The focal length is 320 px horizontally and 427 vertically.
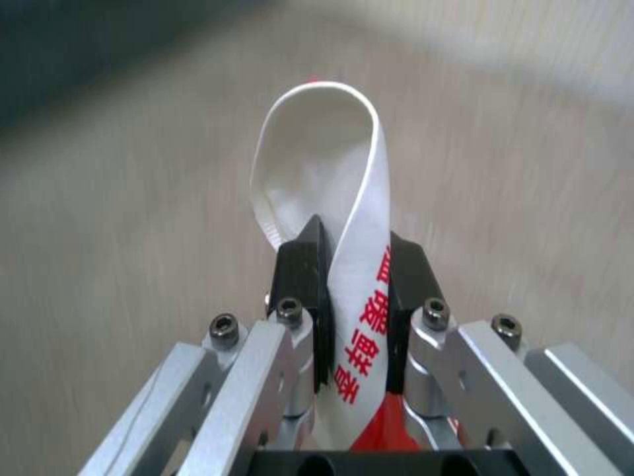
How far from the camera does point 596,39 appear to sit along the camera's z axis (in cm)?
25.7

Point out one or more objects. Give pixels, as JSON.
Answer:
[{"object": "folded red-and-white packet", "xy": [360, 218]}]

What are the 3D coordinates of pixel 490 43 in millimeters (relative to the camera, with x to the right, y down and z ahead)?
(130, -112, 244)

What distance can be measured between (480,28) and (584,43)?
0.084 m

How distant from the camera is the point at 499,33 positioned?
0.250m

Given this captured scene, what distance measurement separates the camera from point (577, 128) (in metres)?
0.213

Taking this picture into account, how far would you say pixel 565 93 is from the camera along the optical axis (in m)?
0.227

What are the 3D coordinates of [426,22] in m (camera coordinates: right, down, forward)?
(0.083, -0.125, 0.248)

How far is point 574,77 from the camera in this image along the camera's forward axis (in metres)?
0.235

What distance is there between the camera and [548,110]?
8.61 inches

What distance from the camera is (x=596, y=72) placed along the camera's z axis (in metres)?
0.239

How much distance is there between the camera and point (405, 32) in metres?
0.242
